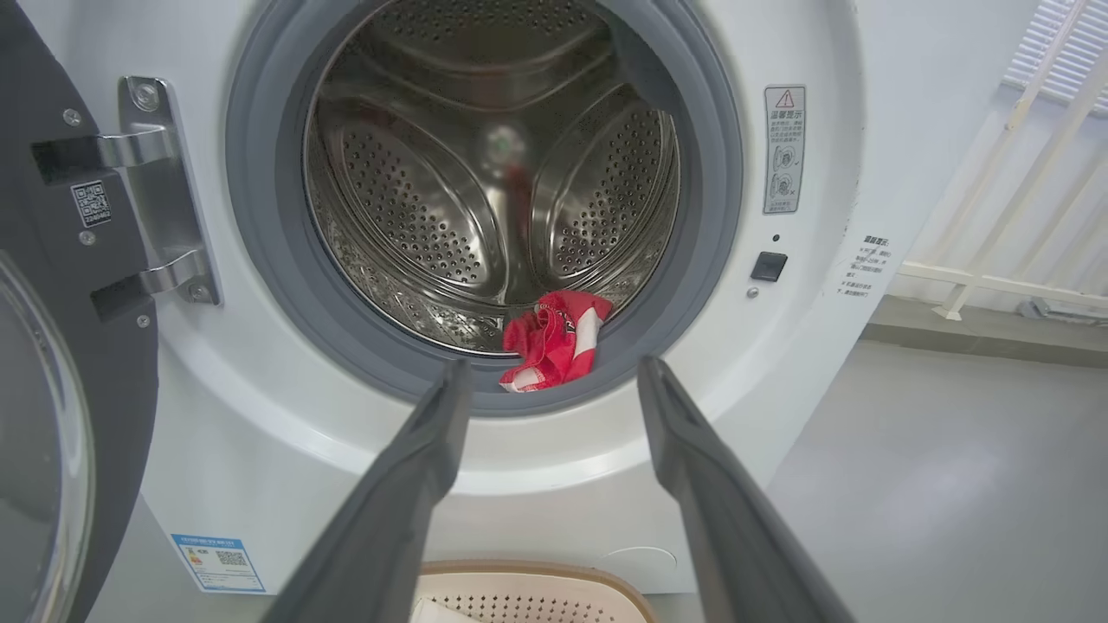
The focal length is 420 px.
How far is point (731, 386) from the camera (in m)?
0.369
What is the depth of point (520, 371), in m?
0.381
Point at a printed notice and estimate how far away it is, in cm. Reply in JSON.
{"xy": [786, 113], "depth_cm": 26.6}
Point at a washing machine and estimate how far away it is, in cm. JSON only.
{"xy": [336, 171], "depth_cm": 60.5}
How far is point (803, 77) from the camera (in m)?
0.255
